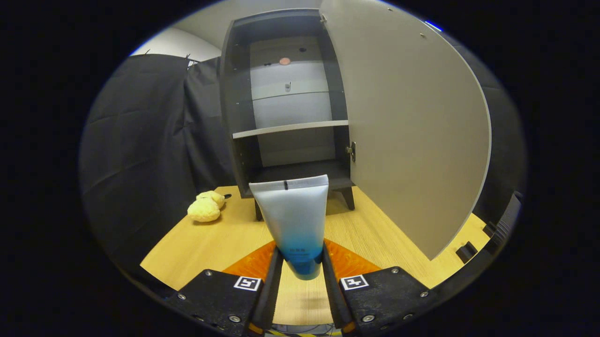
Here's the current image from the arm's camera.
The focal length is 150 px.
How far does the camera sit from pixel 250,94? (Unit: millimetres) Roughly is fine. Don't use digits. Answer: five hundred fifty-one millimetres
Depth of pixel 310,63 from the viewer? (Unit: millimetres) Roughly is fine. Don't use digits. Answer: five hundred thirty-two millimetres
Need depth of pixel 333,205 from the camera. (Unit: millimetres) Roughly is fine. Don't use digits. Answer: five hundred eighteen millimetres
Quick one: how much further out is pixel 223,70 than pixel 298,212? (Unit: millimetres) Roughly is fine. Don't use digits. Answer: one hundred ninety-three millimetres
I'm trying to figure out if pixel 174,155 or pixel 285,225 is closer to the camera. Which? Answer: pixel 285,225
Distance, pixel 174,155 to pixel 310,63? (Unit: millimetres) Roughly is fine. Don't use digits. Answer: nine hundred ninety-one millimetres
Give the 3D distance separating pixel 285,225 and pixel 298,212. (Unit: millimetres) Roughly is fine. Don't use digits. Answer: sixteen millimetres
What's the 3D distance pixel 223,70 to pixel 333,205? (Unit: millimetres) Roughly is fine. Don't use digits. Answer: six hundred eleven millimetres
